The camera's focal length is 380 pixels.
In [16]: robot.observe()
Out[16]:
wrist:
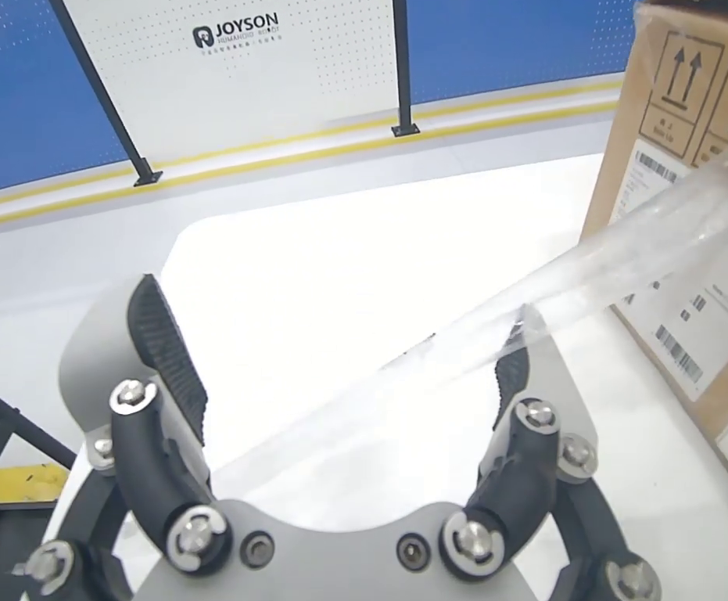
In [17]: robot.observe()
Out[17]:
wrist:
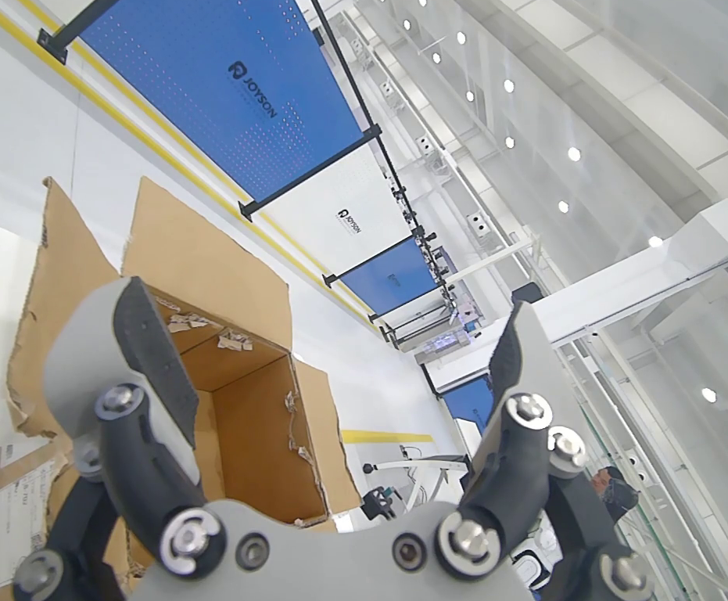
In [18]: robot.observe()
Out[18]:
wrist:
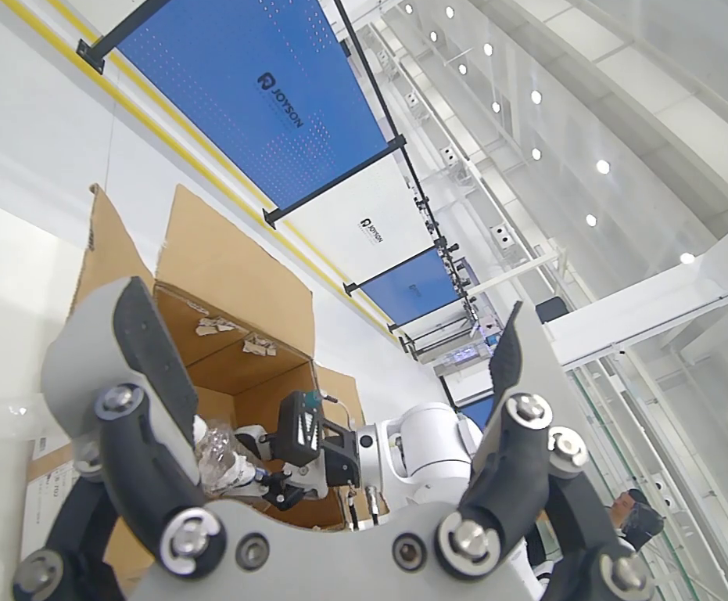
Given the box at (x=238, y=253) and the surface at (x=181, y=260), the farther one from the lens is the box at (x=238, y=253).
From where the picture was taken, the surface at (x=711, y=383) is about 7.4 m away.
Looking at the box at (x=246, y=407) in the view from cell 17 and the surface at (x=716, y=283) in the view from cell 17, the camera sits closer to the box at (x=246, y=407) in the view from cell 17.
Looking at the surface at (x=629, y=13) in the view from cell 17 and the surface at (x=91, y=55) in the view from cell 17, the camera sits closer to the surface at (x=91, y=55) in the view from cell 17.
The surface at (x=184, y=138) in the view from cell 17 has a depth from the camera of 2.2 m.
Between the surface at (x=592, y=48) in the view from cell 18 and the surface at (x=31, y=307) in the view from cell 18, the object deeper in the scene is the surface at (x=592, y=48) in the view from cell 18.
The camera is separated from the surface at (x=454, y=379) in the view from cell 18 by 7.1 m.
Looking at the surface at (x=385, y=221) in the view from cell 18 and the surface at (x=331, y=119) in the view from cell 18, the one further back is the surface at (x=385, y=221) in the view from cell 18.
